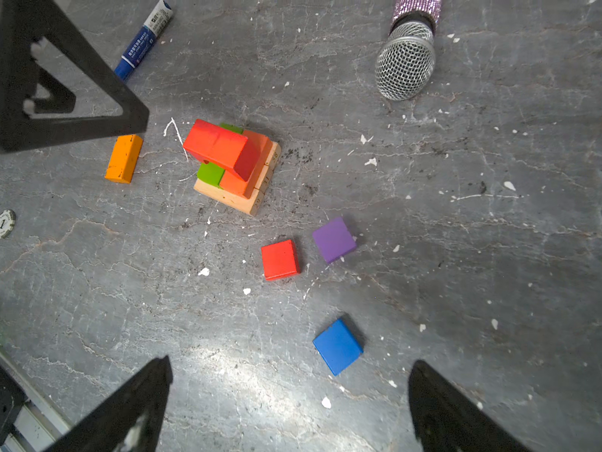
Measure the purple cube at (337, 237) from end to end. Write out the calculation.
Real span ≈ 3.0 cm
Opposite edges: (318, 248), (349, 231)
Span in the image = √((349 - 318)² + (248 - 231)²) = 35 px
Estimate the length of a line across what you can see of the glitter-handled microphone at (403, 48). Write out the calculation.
Real span ≈ 4.0 cm
Opposite edges: (384, 46), (434, 52)
Span in the image = √((434 - 384)² + (52 - 46)²) = 50 px
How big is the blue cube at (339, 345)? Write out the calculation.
Real span ≈ 2.9 cm
Opposite edges: (323, 357), (353, 336)
Span in the image = √((353 - 323)² + (357 - 336)²) = 37 px
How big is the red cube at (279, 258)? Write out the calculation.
Real span ≈ 3.0 cm
Opposite edges: (275, 243), (284, 277)
Span in the image = √((284 - 275)² + (277 - 243)²) = 35 px
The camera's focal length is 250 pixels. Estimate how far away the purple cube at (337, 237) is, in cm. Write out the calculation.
Depth = focal length · real span / span in the image = 250 · 3.0 / 35 = 21.4 cm
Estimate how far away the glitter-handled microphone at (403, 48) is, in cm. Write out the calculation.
Depth = focal length · real span / span in the image = 250 · 4.0 / 50 = 20.0 cm
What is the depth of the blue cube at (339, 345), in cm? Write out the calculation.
Depth = focal length · real span / span in the image = 250 · 2.9 / 37 = 19.6 cm
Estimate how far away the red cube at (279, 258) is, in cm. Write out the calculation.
Depth = focal length · real span / span in the image = 250 · 3.0 / 35 = 21.4 cm
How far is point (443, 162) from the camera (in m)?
0.226
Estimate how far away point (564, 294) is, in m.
0.184
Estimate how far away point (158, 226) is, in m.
0.294
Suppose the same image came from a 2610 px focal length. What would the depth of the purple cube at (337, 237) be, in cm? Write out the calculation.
Depth = focal length · real span / span in the image = 2610 · 3.0 / 35 = 223.7 cm
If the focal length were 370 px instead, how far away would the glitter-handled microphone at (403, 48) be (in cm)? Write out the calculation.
Depth = focal length · real span / span in the image = 370 · 4.0 / 50 = 29.6 cm
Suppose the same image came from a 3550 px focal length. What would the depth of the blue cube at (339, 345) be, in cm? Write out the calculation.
Depth = focal length · real span / span in the image = 3550 · 2.9 / 37 = 278.2 cm
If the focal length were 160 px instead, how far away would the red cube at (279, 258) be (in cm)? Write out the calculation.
Depth = focal length · real span / span in the image = 160 · 3.0 / 35 = 13.7 cm
